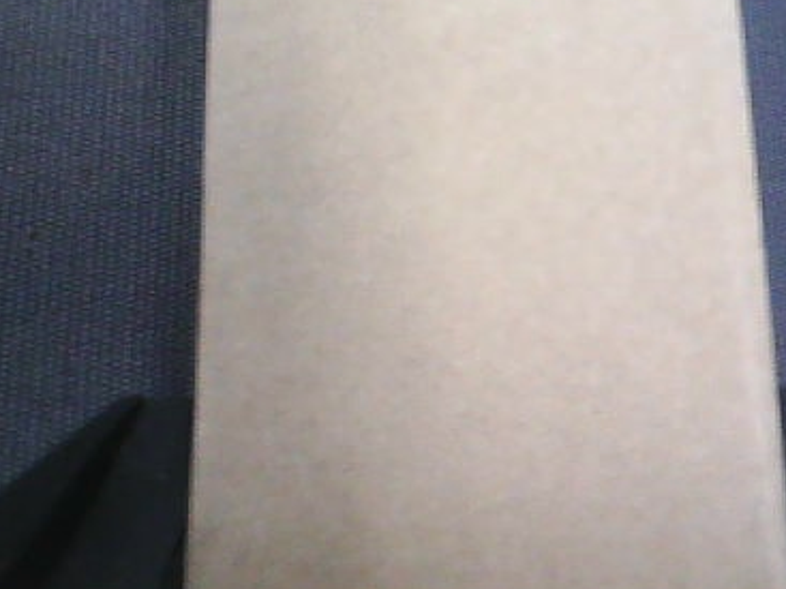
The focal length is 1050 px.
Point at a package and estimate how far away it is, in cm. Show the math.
Pixel: (478, 208)
Endpoints: (204, 205), (759, 205)
Span in pixels = 759 − 204 = 555 px
Physical span ≈ 4.7 cm
Distance from the camera = focal length × physical span ÷ span in pixels = 1050 × 4.7 ÷ 555 = 8.9 cm
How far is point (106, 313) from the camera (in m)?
0.20
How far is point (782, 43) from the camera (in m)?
0.32
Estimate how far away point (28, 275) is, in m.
0.21
